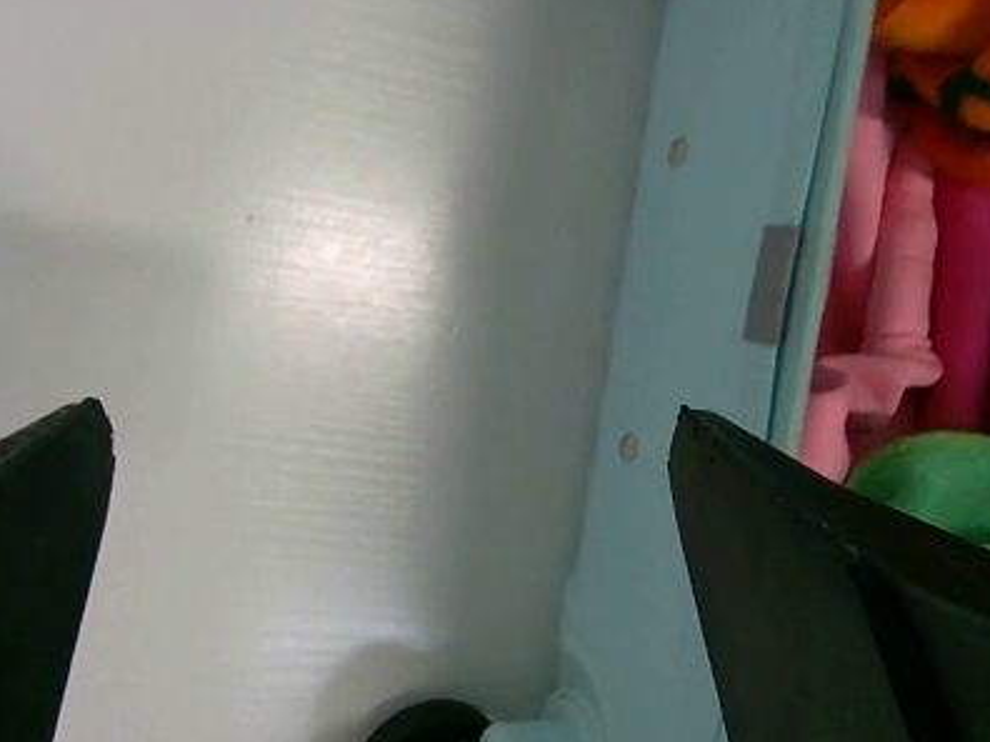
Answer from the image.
Prompt: Lateral alignment with the pink cloth at (876, 356): which direction should the gripper move?
Response: Right.

Prompt: Would 50 millimetres of travel straight ahead put the fingertips further forward than the pink cloth at (876, 356)?
Response: No.

